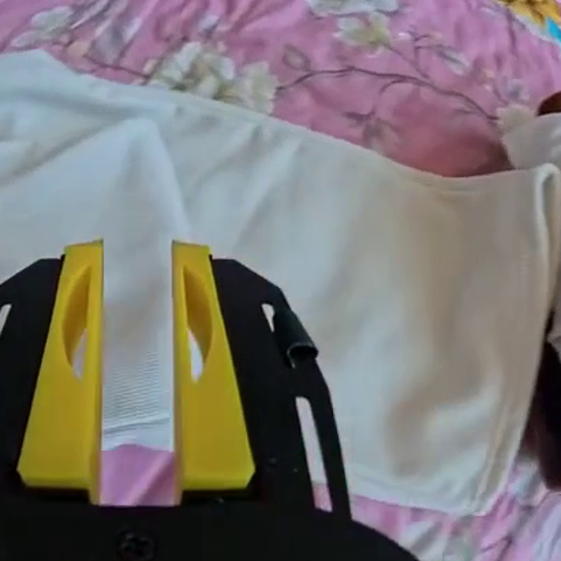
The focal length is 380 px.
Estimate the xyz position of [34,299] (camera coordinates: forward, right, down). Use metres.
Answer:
(0.078, -0.058, 0.006)

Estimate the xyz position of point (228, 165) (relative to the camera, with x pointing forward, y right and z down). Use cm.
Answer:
(29.6, -3.8, -9.1)

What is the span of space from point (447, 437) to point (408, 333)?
78mm

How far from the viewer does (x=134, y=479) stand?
0.736ft

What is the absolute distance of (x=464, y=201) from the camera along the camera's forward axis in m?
0.292

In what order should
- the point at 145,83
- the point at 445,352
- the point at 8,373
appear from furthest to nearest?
the point at 145,83
the point at 445,352
the point at 8,373

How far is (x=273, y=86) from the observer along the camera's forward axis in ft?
1.094

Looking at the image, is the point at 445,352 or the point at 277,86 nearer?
the point at 445,352

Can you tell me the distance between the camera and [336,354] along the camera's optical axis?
260 mm

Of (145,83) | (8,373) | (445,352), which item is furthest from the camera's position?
(145,83)

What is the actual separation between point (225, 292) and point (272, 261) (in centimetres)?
17.9

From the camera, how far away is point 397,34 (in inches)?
14.12

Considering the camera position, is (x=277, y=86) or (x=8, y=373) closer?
(x=8, y=373)

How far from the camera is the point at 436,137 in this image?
0.325 metres

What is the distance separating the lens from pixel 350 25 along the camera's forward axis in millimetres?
357

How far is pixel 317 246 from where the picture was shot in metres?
0.285

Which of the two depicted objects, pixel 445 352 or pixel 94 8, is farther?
pixel 94 8

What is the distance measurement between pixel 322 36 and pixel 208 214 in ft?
0.772

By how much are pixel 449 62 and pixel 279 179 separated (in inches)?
9.47

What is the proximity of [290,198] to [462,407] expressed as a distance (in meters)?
0.199

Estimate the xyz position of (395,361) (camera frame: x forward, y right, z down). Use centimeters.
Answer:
(26.6, 8.1, 5.4)

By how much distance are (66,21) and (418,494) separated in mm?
595

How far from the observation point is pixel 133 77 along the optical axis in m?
0.333
